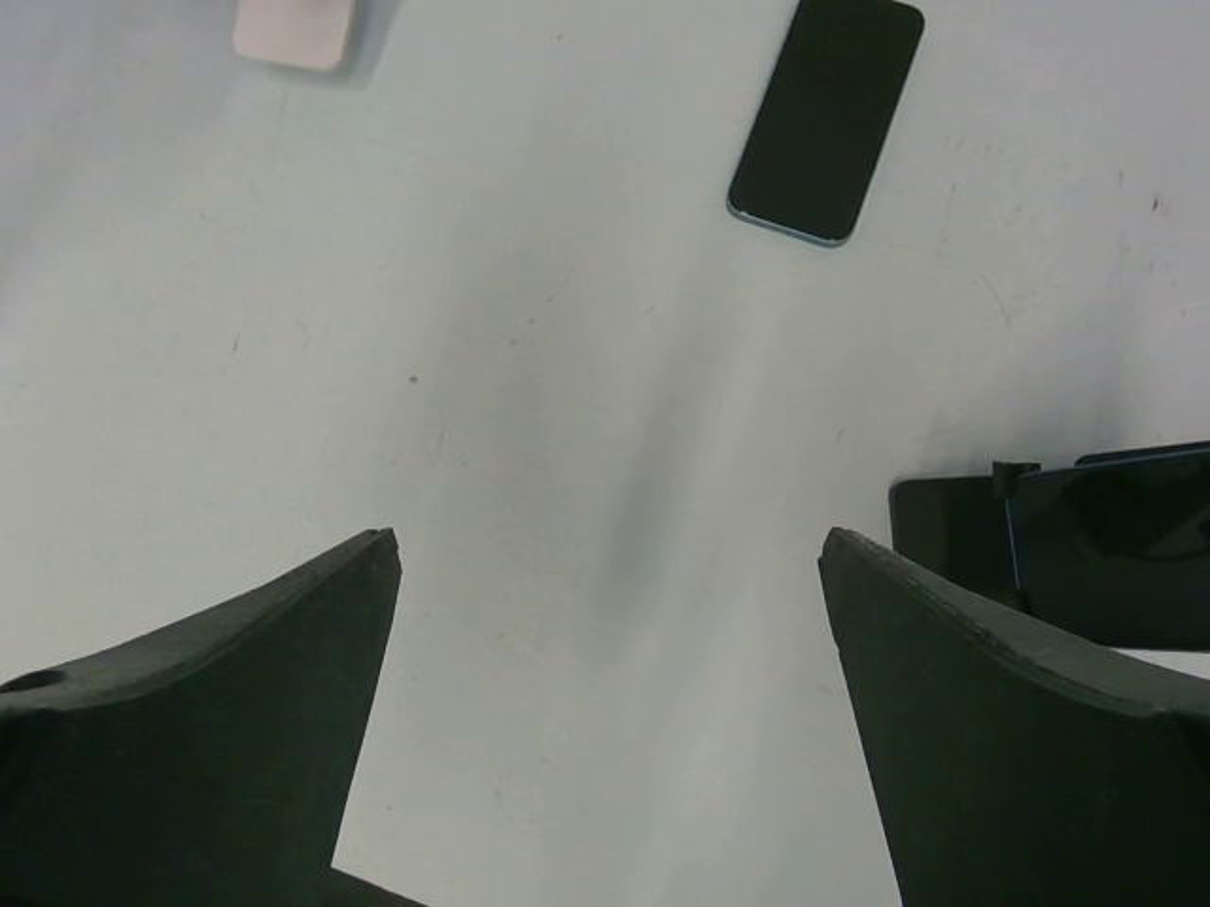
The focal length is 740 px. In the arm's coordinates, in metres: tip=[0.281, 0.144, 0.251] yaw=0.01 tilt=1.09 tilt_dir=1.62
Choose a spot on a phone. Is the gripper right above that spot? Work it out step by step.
Phone: pixel (821, 127)
Where the gripper would land: (646, 582)
Offset right in the picture ≈ 0.098 m
Offset up in the picture ≈ 0.242 m
Picture right, in the arm's axes = (cos(yaw), sin(yaw)) = (cos(0.01), sin(0.01)) = (1.000, 0.010)
Picture up, in the arm's axes = (-sin(yaw), cos(yaw)) = (-0.010, 1.000)
Move = offset right × picture right + offset up × picture up = 0.098 × (1.000, 0.010) + 0.242 × (-0.010, 1.000) = (0.096, 0.243) m
New position = tip + move = (0.281, 0.144) + (0.096, 0.243) = (0.377, 0.387) m
Distance to move = √(0.096² + 0.243²) = 0.261 m
Lined up (within 0.02 m)? 0.261 ≥ 0.02, so no
